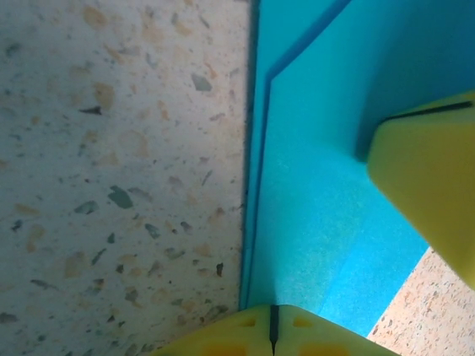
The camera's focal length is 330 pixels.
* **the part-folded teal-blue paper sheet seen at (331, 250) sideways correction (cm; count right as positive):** 1.7
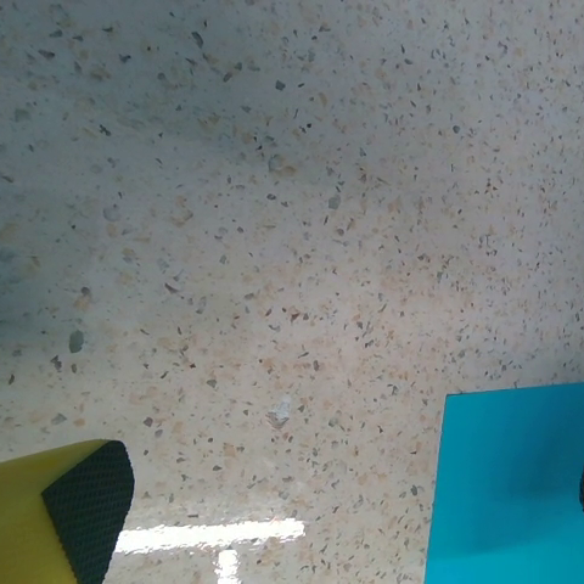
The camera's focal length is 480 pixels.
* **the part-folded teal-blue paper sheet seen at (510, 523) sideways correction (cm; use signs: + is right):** 7.5
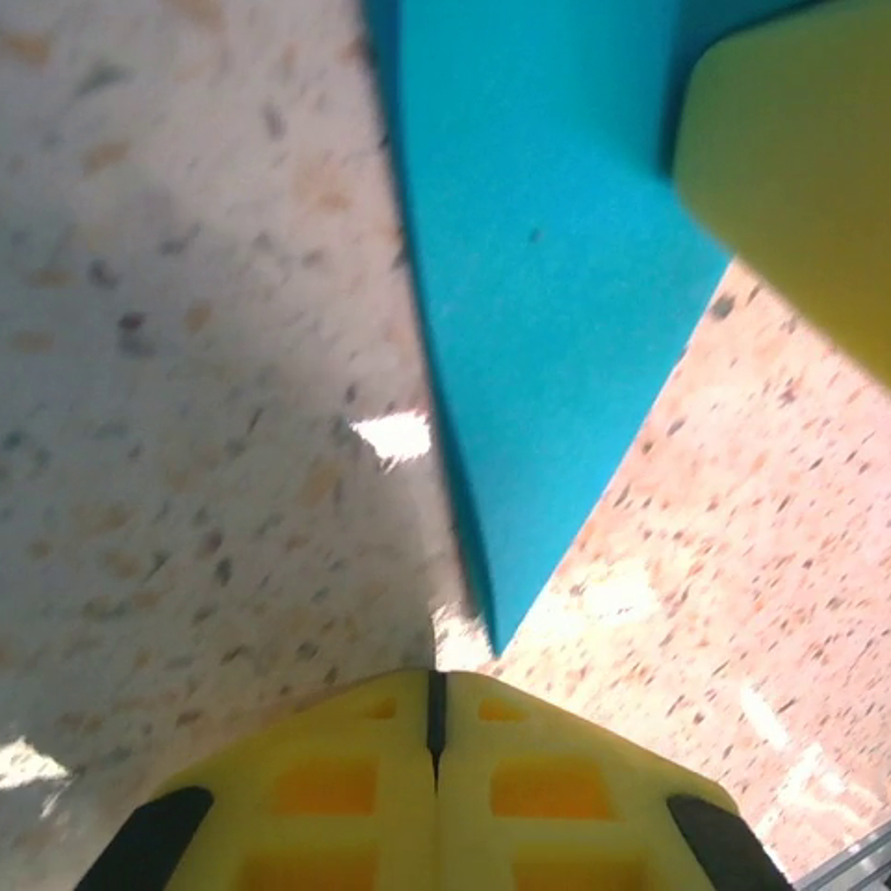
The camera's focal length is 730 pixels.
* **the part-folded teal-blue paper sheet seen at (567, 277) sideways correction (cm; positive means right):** 1.3
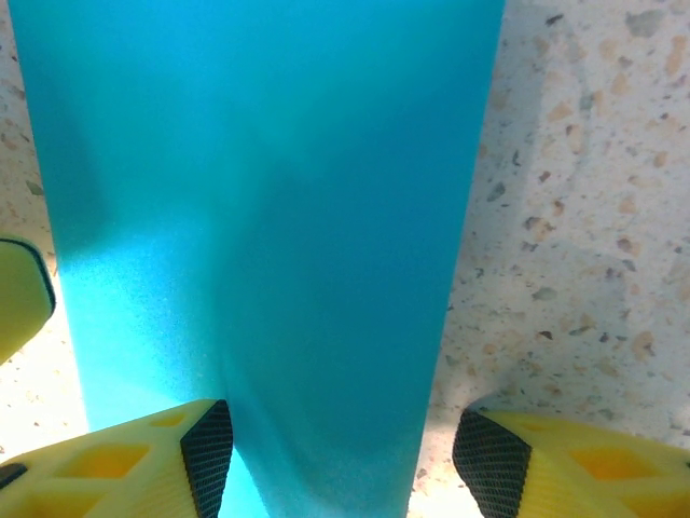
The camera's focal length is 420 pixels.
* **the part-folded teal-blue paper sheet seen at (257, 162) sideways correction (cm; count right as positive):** -1.8
